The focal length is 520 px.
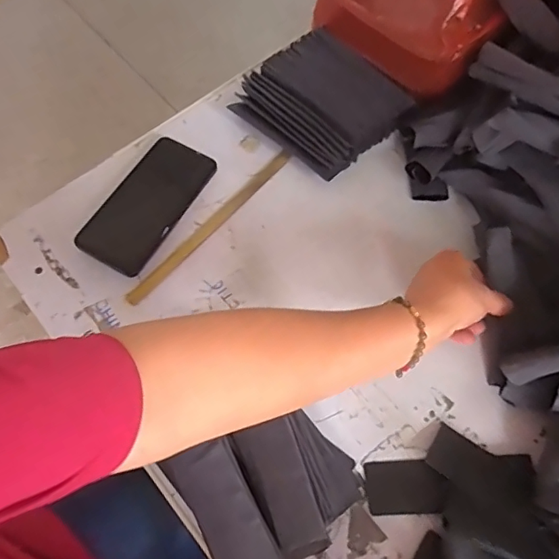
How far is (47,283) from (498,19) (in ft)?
1.805

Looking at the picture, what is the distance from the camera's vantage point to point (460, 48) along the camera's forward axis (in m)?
0.534

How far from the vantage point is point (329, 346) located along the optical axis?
344mm

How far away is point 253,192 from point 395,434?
295mm

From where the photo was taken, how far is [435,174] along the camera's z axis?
0.562 meters

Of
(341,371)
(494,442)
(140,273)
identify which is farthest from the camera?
(140,273)

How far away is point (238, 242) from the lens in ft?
1.845

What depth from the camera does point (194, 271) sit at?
545 millimetres

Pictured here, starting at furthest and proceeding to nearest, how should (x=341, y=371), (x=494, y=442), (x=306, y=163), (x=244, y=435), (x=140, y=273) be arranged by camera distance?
(x=306, y=163) → (x=140, y=273) → (x=494, y=442) → (x=244, y=435) → (x=341, y=371)

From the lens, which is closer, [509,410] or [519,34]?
[509,410]

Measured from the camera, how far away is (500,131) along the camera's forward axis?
501mm

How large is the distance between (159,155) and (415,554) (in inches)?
18.73

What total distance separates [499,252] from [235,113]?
13.17 inches

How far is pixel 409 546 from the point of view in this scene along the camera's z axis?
44.7 centimetres

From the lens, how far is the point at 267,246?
56.5 cm

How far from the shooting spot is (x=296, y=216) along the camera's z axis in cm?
57.4

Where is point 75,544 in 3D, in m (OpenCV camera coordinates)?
(-0.181, 0.235, 0.460)

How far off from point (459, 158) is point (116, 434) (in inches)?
17.92

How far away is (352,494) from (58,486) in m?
0.272

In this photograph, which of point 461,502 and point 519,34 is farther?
point 519,34

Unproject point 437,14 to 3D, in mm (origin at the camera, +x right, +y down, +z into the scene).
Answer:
(156, -261, 513)

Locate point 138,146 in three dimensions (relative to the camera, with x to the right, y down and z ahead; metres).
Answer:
(-0.164, -0.154, 0.605)

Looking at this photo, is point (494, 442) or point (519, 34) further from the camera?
point (519, 34)
